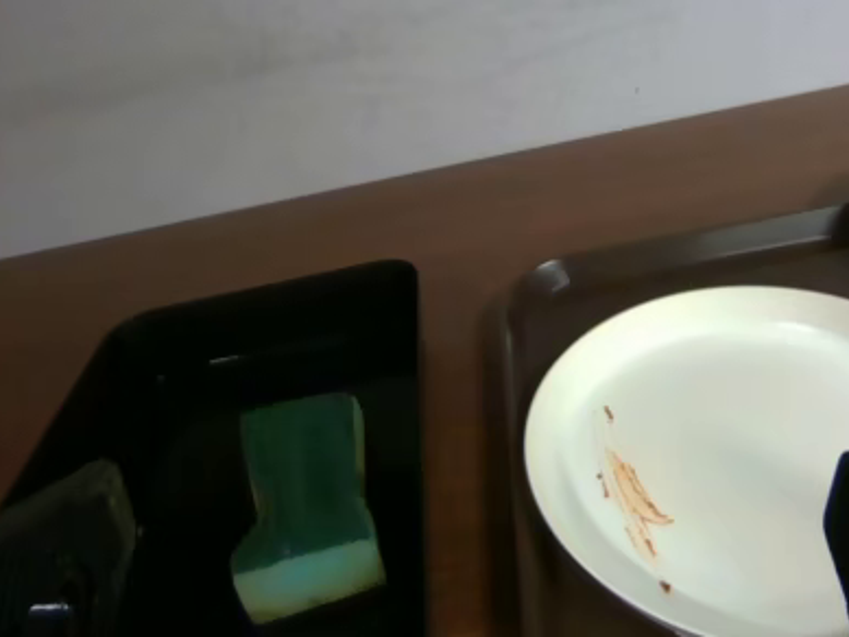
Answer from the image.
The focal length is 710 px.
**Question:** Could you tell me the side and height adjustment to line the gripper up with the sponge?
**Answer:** Move 6.8 cm to the left and 14.9 cm down to align with the sponge.

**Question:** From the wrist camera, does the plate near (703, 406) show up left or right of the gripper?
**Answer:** Right, no doubt.

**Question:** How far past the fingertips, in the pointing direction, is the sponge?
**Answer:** Something like 11.4 cm.

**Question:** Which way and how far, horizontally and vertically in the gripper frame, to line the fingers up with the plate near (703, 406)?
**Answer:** The alignment correction needed for the plate near (703, 406) in the end effector's frame is 10.0 cm to the right and 13.8 cm down.

